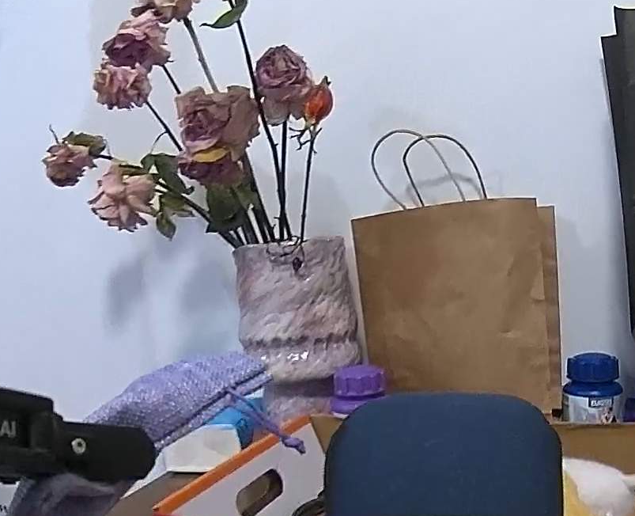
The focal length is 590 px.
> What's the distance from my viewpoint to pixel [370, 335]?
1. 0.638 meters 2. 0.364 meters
1.
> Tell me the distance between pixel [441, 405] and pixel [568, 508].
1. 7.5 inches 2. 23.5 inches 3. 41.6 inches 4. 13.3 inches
1.
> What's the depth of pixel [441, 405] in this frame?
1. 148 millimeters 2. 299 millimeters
1.
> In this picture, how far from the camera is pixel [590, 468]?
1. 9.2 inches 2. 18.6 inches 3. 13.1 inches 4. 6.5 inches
3.
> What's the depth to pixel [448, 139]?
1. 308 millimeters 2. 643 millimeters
2.
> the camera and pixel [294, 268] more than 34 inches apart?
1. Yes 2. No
2.
